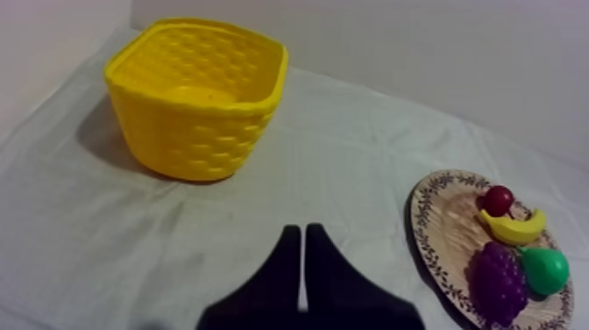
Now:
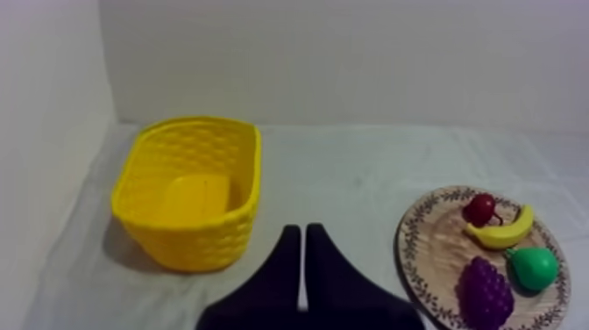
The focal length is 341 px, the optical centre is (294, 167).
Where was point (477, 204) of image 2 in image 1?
[494, 194]
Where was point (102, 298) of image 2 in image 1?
[57, 185]
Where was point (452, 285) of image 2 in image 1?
[462, 266]
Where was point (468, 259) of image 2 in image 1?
[479, 245]
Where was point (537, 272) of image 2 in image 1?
[550, 273]
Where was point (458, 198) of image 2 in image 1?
[473, 184]
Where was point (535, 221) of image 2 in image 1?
[544, 228]
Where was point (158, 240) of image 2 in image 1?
[147, 117]
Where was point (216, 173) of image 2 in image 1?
[224, 91]
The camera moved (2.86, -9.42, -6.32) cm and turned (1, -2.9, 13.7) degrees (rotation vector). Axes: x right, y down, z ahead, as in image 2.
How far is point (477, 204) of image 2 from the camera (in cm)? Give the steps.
Same point in image 1: (494, 194)
Lens distortion: too large to triangulate
Depth by eye ≈ 51.8 cm
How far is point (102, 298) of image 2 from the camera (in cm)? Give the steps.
Same point in image 1: (57, 185)
Lens distortion: too large to triangulate
Depth by eye ≈ 38.5 cm
